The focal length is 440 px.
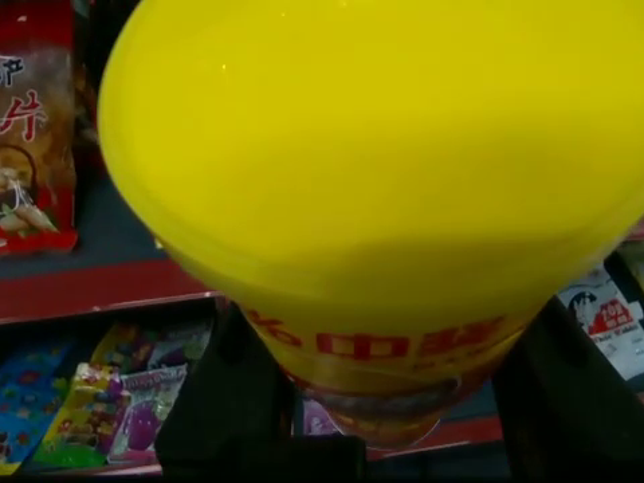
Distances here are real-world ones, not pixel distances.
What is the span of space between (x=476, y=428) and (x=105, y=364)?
619mm

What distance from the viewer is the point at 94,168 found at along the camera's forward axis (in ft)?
1.624

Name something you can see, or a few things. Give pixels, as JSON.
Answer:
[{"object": "red crisp can", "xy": [395, 175]}]

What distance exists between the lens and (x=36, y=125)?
1.407ft

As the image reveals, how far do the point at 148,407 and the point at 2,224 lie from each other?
0.395m

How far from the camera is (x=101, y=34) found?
0.551m

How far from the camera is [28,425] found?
2.401 ft

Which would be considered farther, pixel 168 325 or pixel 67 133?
pixel 168 325

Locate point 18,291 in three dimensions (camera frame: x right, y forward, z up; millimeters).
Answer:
(-261, 395, -44)

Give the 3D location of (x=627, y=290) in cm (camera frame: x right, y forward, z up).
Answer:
(53.6, 72.3, -8.6)

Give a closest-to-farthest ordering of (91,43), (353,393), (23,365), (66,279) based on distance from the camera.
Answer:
(353,393) → (66,279) → (91,43) → (23,365)

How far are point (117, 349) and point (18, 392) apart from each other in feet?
0.548

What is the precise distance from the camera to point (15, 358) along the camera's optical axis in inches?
31.75

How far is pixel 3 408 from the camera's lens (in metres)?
0.754

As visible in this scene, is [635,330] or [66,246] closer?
[66,246]

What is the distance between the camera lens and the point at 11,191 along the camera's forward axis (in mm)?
405

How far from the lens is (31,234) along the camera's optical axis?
0.404 metres

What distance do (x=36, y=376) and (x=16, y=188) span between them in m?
0.512
